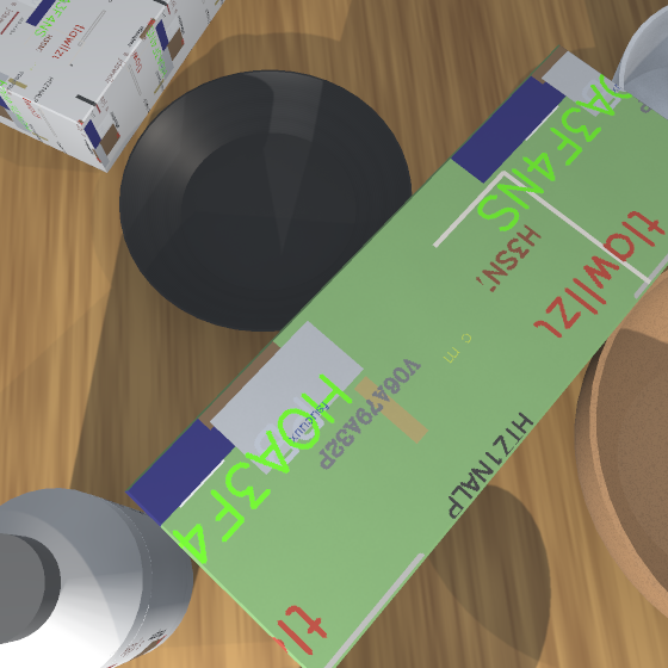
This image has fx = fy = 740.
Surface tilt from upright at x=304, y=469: 90°
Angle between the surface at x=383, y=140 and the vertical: 54°
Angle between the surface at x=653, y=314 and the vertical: 27°
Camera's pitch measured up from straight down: 18°
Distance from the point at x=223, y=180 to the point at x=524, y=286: 8.7 in
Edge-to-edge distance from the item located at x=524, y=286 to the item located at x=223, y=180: 0.7 in
